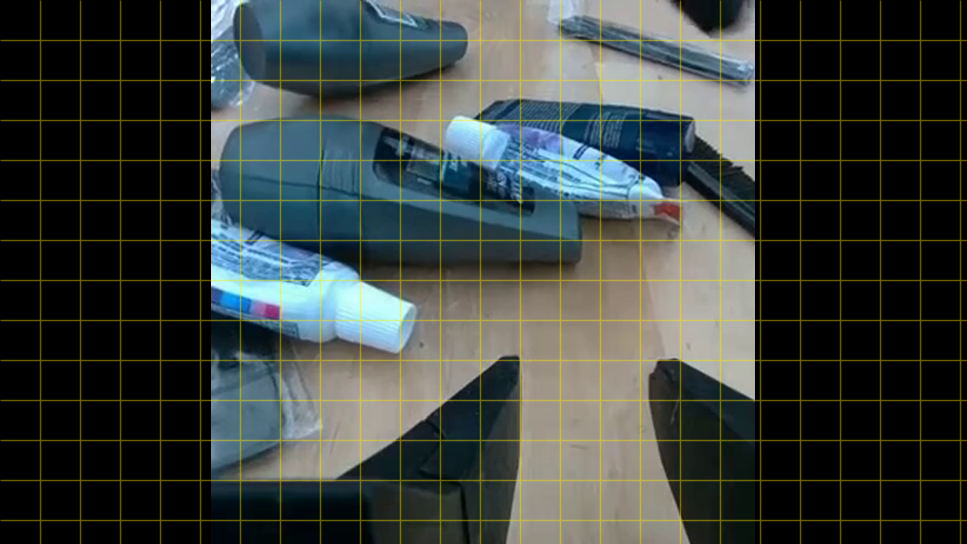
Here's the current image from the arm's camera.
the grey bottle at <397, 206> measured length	109mm
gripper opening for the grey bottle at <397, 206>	40mm
